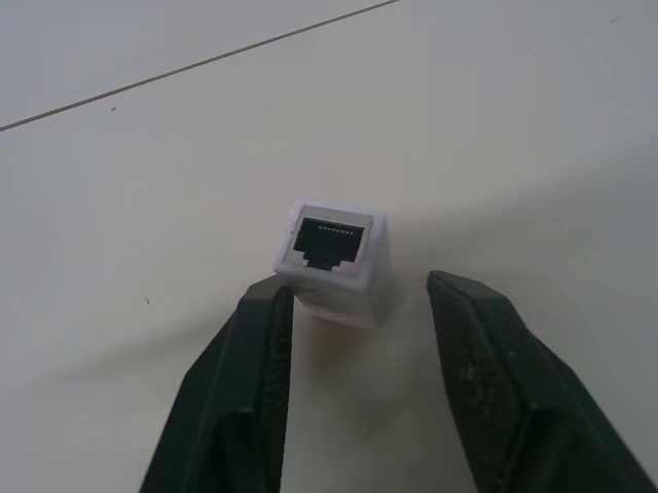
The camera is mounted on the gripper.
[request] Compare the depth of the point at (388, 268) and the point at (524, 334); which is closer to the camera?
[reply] The point at (524, 334).
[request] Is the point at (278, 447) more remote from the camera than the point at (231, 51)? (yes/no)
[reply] No.
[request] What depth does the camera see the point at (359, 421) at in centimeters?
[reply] 9.2cm.
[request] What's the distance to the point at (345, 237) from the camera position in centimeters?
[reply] 9.4cm.
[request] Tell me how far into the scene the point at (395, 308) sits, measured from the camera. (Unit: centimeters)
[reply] 10.9cm.
